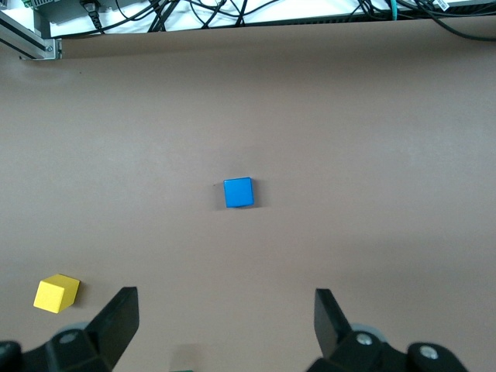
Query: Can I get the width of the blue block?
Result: 0.054m
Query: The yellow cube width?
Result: 0.067m
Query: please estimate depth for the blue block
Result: 0.537m
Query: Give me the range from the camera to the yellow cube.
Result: 0.550m
